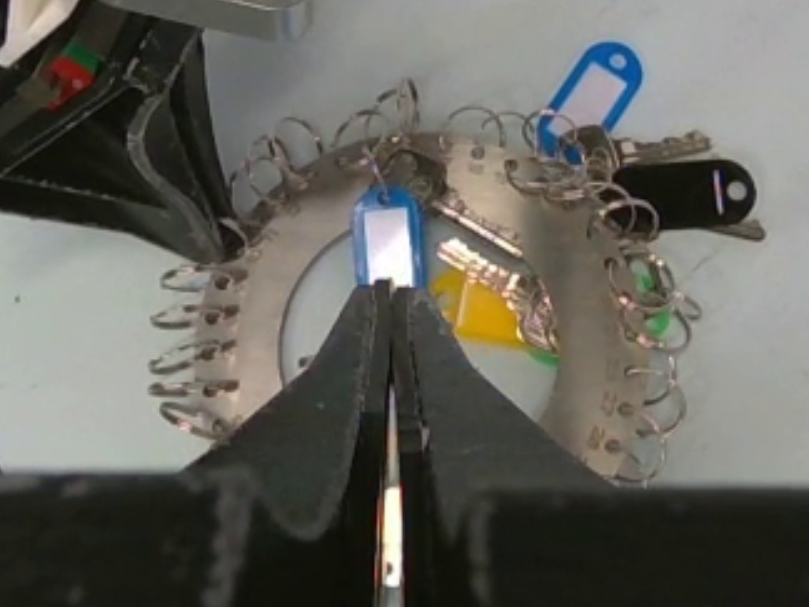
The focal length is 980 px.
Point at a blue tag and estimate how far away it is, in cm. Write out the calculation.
Position in the image: (385, 241)
Opposite edges: (353, 236), (423, 236)
Size in the image = 423 - 353 = 70 px
Physical size ≈ 2.3 cm
Distance from the camera = focal length * physical size / size in the image = 980 * 2.3 / 70 = 32.2 cm
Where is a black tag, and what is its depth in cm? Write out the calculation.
Position in the image: (702, 193)
Opposite edges: (627, 196), (755, 196)
Size in the image = 755 - 627 = 128 px
Physical size ≈ 4.3 cm
Distance from the camera = focal length * physical size / size in the image = 980 * 4.3 / 128 = 32.9 cm
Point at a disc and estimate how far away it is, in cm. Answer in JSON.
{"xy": [565, 358], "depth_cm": 30.8}
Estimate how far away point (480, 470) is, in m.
0.080
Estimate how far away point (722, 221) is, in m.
0.322
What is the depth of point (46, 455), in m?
0.302
